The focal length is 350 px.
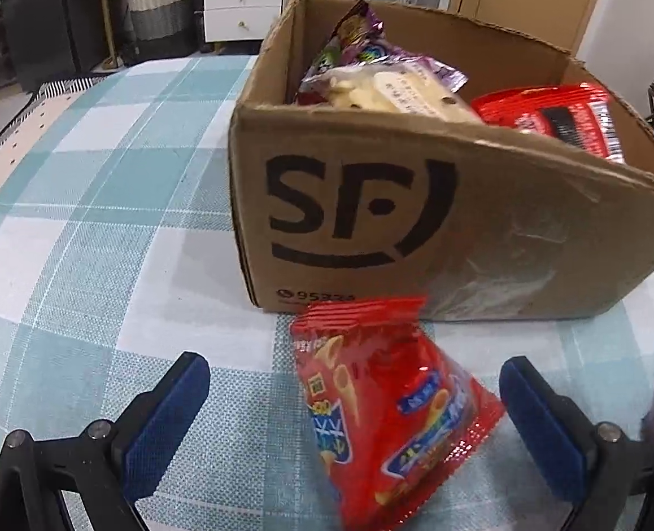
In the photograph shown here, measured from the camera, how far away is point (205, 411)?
14.1 centimetres

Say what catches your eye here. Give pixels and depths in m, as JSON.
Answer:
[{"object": "cardboard box", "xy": [421, 217], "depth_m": 0.108}, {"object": "red snack packet", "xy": [392, 420], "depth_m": 0.100}, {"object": "checked tablecloth", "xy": [82, 268], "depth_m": 0.178}]

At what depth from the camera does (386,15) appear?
18.2 cm

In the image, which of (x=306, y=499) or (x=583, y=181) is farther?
(x=306, y=499)

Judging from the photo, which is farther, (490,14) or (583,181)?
(490,14)

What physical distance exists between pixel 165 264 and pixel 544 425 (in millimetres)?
193

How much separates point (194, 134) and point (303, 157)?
0.214m

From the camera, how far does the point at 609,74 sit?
158.4cm

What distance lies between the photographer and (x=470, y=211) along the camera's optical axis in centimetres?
10.5

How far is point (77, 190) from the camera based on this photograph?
0.711 feet

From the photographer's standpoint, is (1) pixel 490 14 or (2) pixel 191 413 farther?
(1) pixel 490 14

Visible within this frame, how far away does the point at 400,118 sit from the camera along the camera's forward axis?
8.4cm

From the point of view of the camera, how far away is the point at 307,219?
4.39 inches

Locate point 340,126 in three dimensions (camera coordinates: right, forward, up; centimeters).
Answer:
(0.3, 8.3, 3.5)

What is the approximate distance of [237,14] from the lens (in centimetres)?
135.8

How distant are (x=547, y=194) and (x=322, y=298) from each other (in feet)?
0.331

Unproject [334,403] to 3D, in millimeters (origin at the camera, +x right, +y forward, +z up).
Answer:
(2, 115, -48)

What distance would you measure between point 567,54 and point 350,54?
0.174 m
